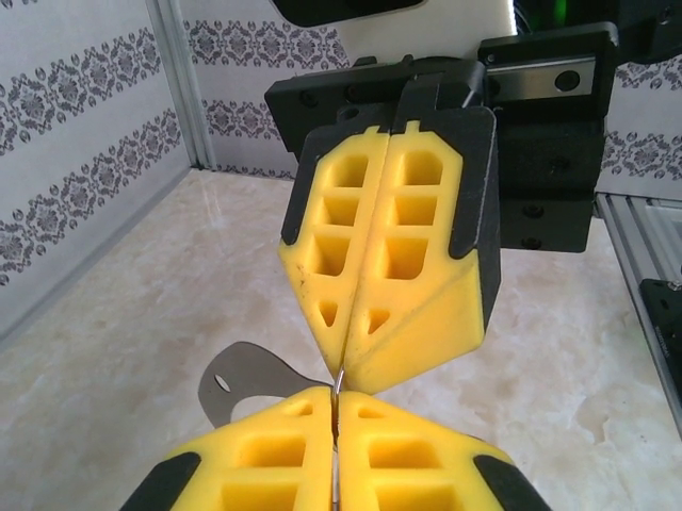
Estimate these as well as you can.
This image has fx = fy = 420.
Check whether the distance from the camera to the spot at (428, 232) is below 2 in.
Answer: No.
Give me the depth of the spot at (160, 308). Reply in plain English.
Answer: The depth is 20.6 in.
Estimate depth: the spot at (109, 198). Reply in plain English.
Answer: I'd say 25.7 in.
Quick one: depth of the spot at (419, 69)? Reply in plain English.
Answer: It's roughly 4.7 in from the lens.
Distance between the spot at (109, 198) and the spot at (297, 16) please
Reply in plain English.
Answer: About 25.1 in, straight-line.
Judging by depth only, is the spot at (287, 96) nearer to the viewer than the spot at (297, 16)?
Answer: No.
